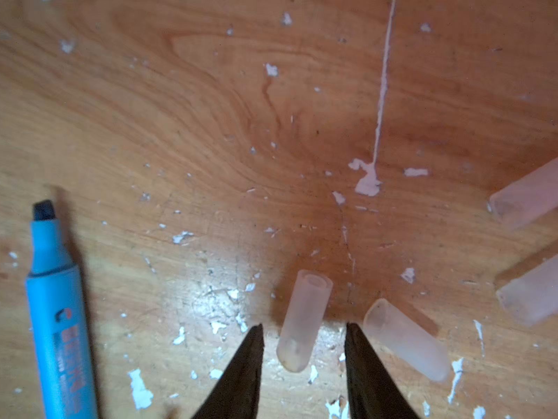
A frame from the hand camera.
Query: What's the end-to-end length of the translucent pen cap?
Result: Roughly 4.7 centimetres
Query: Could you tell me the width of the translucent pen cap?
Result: Roughly 1.7 centimetres
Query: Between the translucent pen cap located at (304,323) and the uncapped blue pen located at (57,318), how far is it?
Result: Roughly 10.0 centimetres
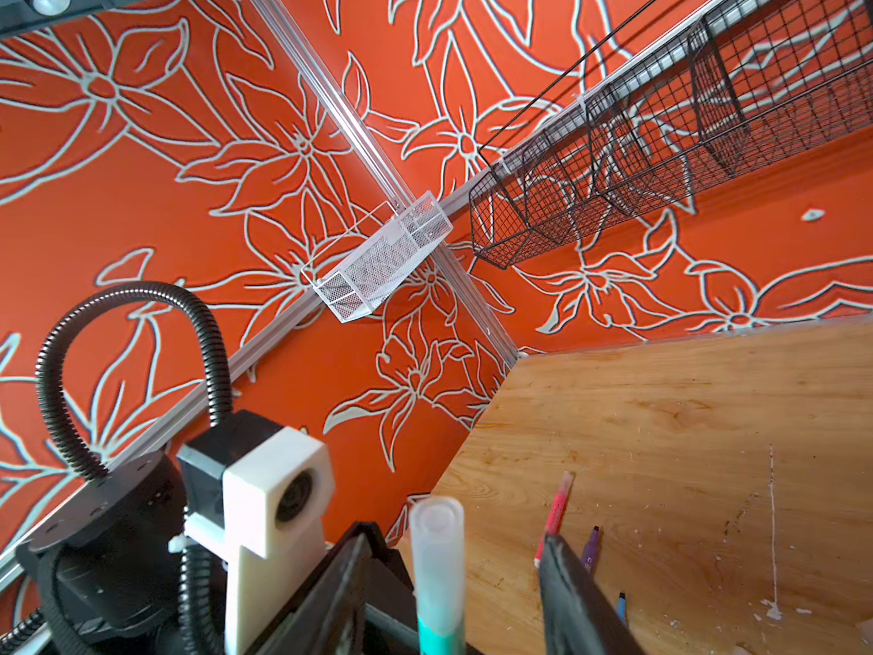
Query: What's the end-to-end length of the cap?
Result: Roughly 4.0 centimetres
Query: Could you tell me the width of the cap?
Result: Roughly 1.5 centimetres
